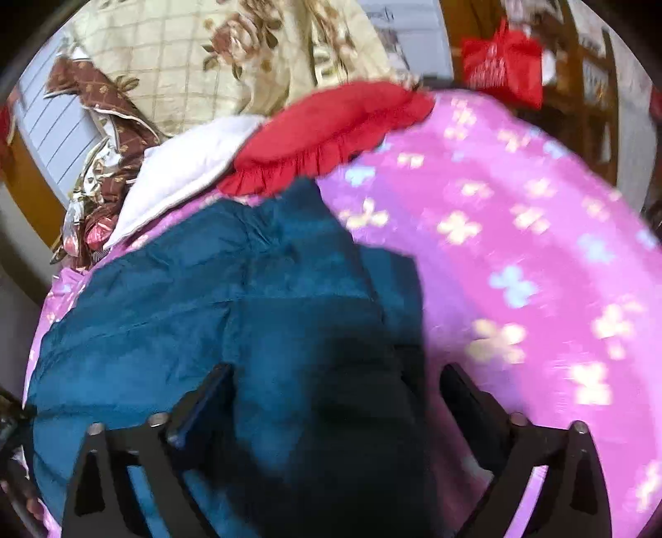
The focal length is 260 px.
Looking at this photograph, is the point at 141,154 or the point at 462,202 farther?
the point at 141,154

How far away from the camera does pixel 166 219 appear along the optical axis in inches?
15.91

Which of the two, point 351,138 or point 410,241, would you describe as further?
point 351,138

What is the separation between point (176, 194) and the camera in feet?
1.28

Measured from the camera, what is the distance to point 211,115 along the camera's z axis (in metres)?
0.58

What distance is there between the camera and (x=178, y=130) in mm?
584

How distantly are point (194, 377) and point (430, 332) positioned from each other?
145 millimetres

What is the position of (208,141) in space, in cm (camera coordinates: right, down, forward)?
(-25.3, -31.0, 40.7)

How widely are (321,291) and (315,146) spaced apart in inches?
11.05

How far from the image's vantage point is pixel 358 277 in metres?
0.13

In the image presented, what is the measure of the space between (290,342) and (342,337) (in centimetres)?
2.3

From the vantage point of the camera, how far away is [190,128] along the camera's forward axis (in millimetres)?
600

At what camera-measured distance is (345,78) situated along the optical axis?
0.48m

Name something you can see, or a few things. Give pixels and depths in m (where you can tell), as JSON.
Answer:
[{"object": "pink cover", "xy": [516, 248], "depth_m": 0.177}, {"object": "red bag", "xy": [504, 66]}, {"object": "red frilled cushion", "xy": [331, 128], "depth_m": 0.321}]

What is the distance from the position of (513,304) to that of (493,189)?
150mm

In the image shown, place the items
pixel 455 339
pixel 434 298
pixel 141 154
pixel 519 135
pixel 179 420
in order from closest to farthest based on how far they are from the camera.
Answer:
pixel 179 420
pixel 455 339
pixel 434 298
pixel 519 135
pixel 141 154

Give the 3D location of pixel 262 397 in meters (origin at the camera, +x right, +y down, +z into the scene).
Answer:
(-0.030, 0.043, 0.099)

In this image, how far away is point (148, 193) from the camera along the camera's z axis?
15.87 inches
